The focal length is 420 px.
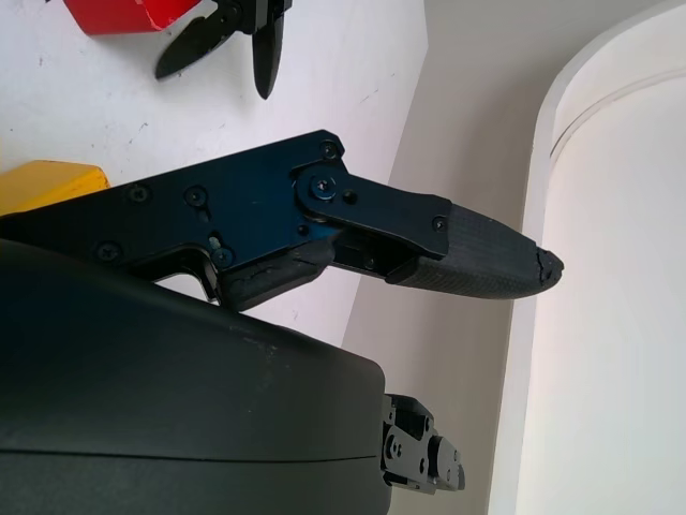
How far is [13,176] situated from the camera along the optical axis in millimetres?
192

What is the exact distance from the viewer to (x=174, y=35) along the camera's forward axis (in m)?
0.28

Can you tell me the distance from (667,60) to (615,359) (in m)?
0.63

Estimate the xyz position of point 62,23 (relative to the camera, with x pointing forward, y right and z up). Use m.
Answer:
(0.210, -0.146, 0.119)

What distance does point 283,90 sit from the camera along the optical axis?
0.41 metres

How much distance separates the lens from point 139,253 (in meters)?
0.07

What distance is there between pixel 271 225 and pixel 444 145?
94.6 cm

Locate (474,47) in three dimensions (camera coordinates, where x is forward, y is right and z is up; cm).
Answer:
(102.6, 30.0, 51.7)

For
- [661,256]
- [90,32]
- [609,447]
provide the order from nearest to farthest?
[90,32] < [609,447] < [661,256]

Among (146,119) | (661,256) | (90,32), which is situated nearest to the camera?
(90,32)

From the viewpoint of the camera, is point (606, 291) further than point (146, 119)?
Yes

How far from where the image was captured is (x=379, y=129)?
2.324 feet

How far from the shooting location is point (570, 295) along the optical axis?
771 mm

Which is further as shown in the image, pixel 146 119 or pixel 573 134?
pixel 573 134

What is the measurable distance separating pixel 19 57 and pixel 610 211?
35.98 inches

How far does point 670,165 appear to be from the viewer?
0.82 meters

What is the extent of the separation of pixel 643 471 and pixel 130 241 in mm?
792

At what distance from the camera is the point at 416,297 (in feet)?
2.80

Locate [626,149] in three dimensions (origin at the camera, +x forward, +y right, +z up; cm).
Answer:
(87.2, 57.4, 22.8)

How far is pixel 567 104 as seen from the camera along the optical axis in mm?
871

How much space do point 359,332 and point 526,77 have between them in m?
0.70

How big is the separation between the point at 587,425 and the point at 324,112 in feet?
2.06

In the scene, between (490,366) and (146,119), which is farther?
(490,366)
